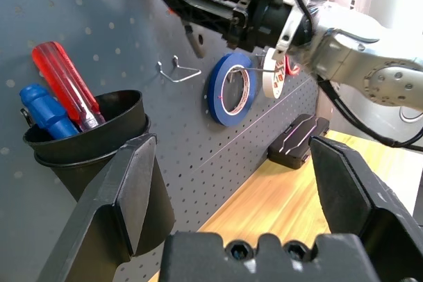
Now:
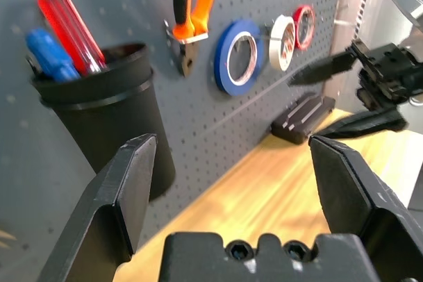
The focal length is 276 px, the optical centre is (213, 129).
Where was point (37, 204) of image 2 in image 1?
[31, 255]
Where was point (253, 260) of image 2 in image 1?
on the gripper
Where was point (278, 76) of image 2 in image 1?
[272, 102]
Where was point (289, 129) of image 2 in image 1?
[286, 153]
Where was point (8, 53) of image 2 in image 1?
[3, 107]
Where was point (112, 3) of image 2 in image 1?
[105, 49]
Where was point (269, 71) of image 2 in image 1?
[263, 99]
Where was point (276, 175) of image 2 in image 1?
[276, 202]
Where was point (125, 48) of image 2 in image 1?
[119, 93]
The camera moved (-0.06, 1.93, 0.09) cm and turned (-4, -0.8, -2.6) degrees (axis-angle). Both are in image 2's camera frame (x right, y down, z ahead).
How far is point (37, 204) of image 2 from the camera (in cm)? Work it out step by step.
Same point in image 1: (31, 255)
Lens distortion: small
With the camera's turn undone = (31, 255) rotated by (4, 0.8, 2.6) degrees = (36, 224)
Disparity in y = 224 − 204 = 20 px
Pixels from centre = 224 − 129 = 95 px
Depth = (focal length × move down − pixels from centre × move ahead) ÷ disparity = (276 × 1.93 − 95 × 0.09) ÷ 20 = (532.68 − 8.55) ÷ 20 = 524.13 ÷ 20 = 26.2 cm
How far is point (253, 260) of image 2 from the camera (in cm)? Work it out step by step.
Same point in image 1: it moves with the camera, so can't triangulate
Estimated depth ≈ 5.6 cm
